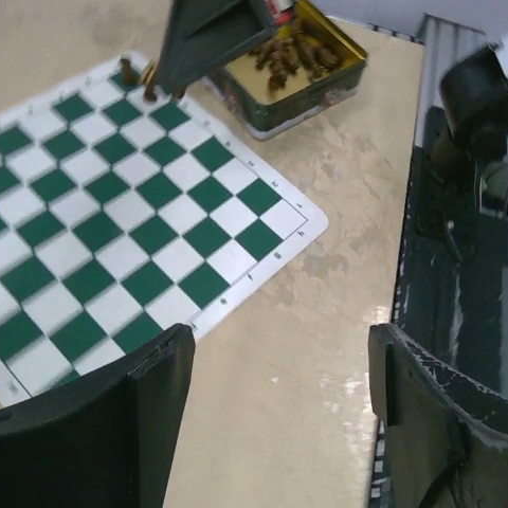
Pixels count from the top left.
What about the board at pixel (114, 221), within 20 cm of the jaw tips? Yes or no?

no

